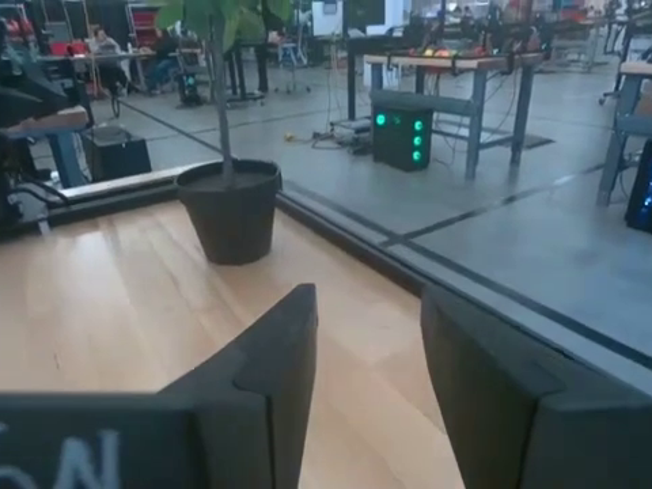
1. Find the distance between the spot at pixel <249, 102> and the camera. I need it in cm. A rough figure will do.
520
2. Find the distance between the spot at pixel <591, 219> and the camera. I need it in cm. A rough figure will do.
262
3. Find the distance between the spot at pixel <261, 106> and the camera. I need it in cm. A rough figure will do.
509
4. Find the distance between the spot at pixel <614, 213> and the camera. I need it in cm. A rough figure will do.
267
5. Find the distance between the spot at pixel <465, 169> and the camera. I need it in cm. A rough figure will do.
341
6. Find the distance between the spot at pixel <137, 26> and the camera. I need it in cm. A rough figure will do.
471
